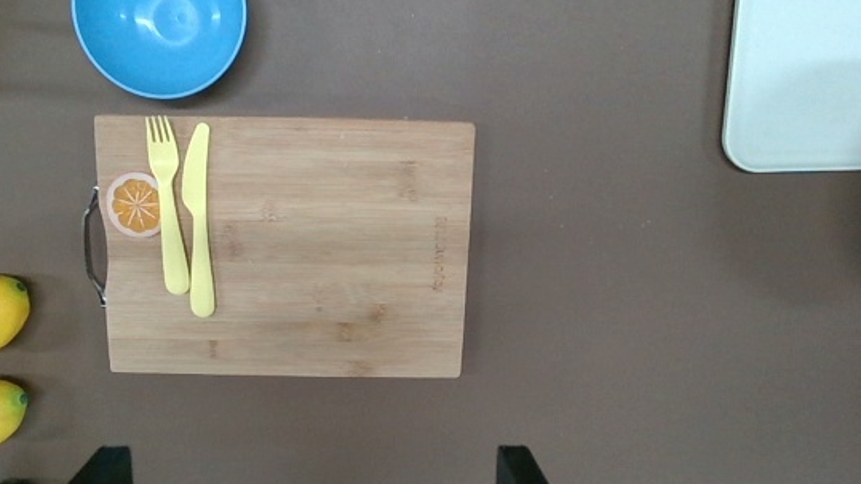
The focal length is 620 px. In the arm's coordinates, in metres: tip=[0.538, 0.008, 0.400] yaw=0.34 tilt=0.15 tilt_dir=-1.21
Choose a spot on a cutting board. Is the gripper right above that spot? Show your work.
Cutting board: pixel (341, 218)
Going straight down, the gripper lands at: (341, 192)
Offset right in the picture ≈ -0.002 m
Offset up in the picture ≈ -0.023 m
Picture right, in the arm's axes = (cos(yaw), sin(yaw)) = (cos(0.34), sin(0.34)) = (0.943, 0.333)
Picture up, in the arm's axes = (-sin(yaw), cos(yaw)) = (-0.333, 0.943)
Move = offset right × picture right + offset up × picture up = -0.002 × (0.943, 0.333) + (-0.023) × (-0.333, 0.943) = (0.006, -0.022) m
Goal = tip + move = (0.538, 0.008) + (0.006, -0.022) = (0.544, -0.014) m
Length of the move = √(0.006² + (-0.022)²) = 0.023 m
Lined up (within 0.02 m)? 0.023 ≥ 0.02, so no
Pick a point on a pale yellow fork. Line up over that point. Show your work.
Pale yellow fork: pixel (163, 154)
Going straight down, the gripper lands at: (341, 192)
Offset right in the picture ≈ -0.153 m
Offset up in the picture ≈ 0.038 m
Picture right, in the arm's axes = (cos(yaw), sin(yaw)) = (cos(0.34), sin(0.34)) = (0.943, 0.333)
Picture up, in the arm's axes = (-sin(yaw), cos(yaw)) = (-0.333, 0.943)
Move = offset right × picture right + offset up × picture up = -0.153 × (0.943, 0.333) + 0.038 × (-0.333, 0.943) = (-0.157, -0.015) m
Goal = tip + move = (0.538, 0.008) + (-0.157, -0.015) = (0.381, -0.007) m
Length of the move = √((-0.157)² + (-0.015)²) = 0.158 m
Lined up already (within 0.02 m)? 0.158 ≥ 0.02, so no
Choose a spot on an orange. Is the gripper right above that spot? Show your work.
Orange: pixel (134, 190)
Going straight down, the gripper lands at: (341, 192)
Offset right in the picture ≈ -0.182 m
Offset up in the picture ≈ 0.007 m
Picture right, in the arm's axes = (cos(yaw), sin(yaw)) = (cos(0.34), sin(0.34)) = (0.943, 0.333)
Picture up, in the arm's axes = (-sin(yaw), cos(yaw)) = (-0.333, 0.943)
Move = offset right × picture right + offset up × picture up = -0.182 × (0.943, 0.333) + 0.007 × (-0.333, 0.943) = (-0.174, -0.054) m
Goal = tip + move = (0.538, 0.008) + (-0.174, -0.054) = (0.364, -0.046) m
Length of the move = √((-0.174)² + (-0.054)²) = 0.182 m
Lined up (within 0.02 m)? 0.182 ≥ 0.02, so no
